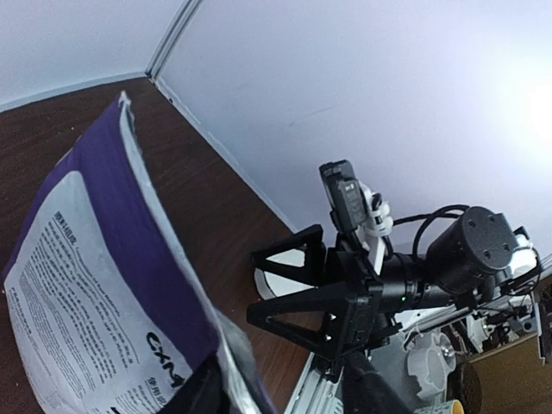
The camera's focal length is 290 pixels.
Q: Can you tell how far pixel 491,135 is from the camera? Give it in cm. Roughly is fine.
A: 47 cm or so.
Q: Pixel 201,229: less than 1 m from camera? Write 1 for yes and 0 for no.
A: 1
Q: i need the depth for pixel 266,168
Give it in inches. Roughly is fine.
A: Estimated at 27 in.
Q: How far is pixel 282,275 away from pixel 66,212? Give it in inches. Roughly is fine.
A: Approximately 9 in.
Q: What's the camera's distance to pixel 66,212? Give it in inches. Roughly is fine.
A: About 4 in.
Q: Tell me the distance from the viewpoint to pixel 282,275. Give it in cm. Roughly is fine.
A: About 30 cm.
